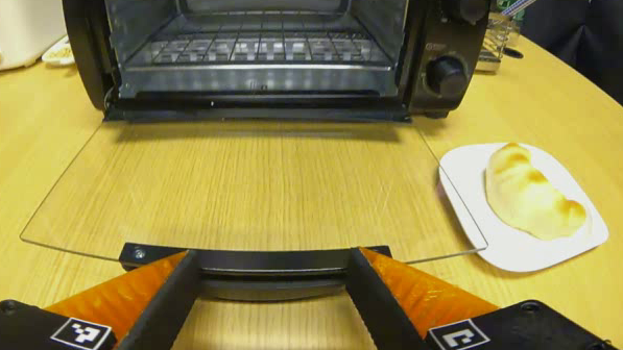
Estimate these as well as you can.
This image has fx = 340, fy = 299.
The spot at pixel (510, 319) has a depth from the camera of 78 mm.
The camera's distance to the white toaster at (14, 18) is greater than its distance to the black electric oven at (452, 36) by 46 mm.
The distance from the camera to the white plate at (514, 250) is 181 mm.
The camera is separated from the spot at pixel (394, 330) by 97 mm.
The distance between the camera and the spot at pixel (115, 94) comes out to 236 mm.
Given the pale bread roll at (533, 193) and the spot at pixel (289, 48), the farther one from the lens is the spot at pixel (289, 48).
